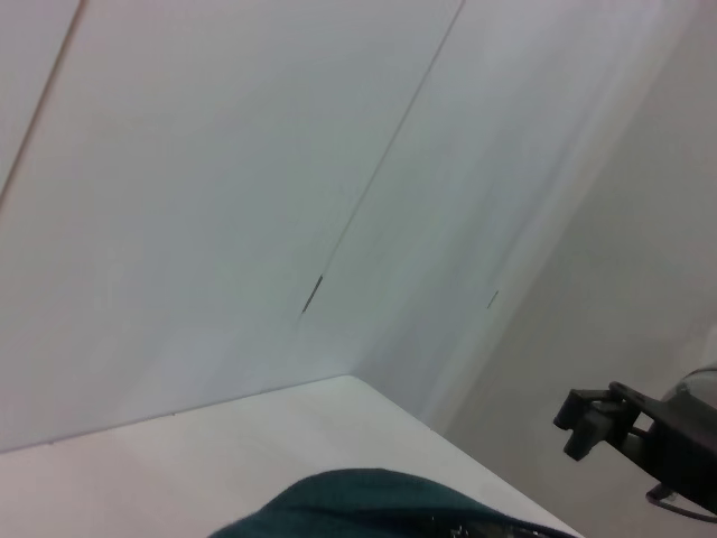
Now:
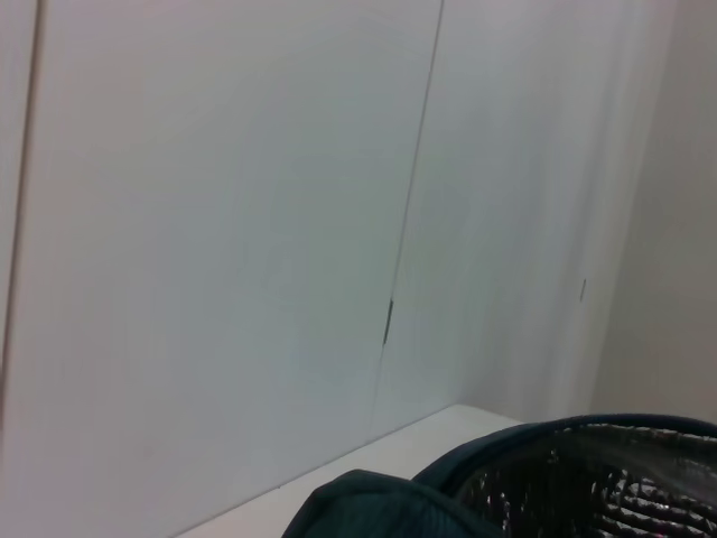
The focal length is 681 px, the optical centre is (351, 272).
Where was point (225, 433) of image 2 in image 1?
[142, 361]
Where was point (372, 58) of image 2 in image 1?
[372, 69]
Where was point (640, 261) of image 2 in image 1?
[549, 287]
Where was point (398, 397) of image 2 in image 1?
[299, 360]
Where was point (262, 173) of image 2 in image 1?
[244, 149]
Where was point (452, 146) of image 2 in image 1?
[417, 156]
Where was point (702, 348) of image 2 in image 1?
[575, 378]
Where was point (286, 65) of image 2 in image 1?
[294, 61]
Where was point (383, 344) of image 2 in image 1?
[301, 313]
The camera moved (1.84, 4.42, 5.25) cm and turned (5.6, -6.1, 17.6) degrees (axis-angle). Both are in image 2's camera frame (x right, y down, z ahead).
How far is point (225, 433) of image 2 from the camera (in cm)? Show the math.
In image 1: (142, 361)
Lens distortion: small
With the camera's turn undone = (142, 361) rotated by (-5.6, 6.1, -17.6) degrees = (261, 474)
Disparity in y = 474 - 433 = 41 px
Pixels from centre = 474 - 272 = 202 px
Depth = (focal length · move down - pixels from centre · move ahead) / disparity = (681 · 4.42 - 202 · 5.25) / 41 = (3010.02 - 1060.5) / 41 = 1949.52 / 41 = 47.5 cm
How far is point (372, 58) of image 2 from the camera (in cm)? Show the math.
In image 1: (372, 69)
Lens distortion: small
With the camera's turn undone = (372, 69) rotated by (-5.6, 6.1, -17.6) degrees = (391, 130)
Disparity in y = 130 - 58 = 72 px
Pixels from centre = 130 - 272 = -142 px
Depth = (focal length · move down - pixels from centre · move ahead) / disparity = (681 · 4.42 - (-142) · 5.25) / 72 = (3010.02 - (-745.5)) / 72 = 3755.52 / 72 = 52.2 cm
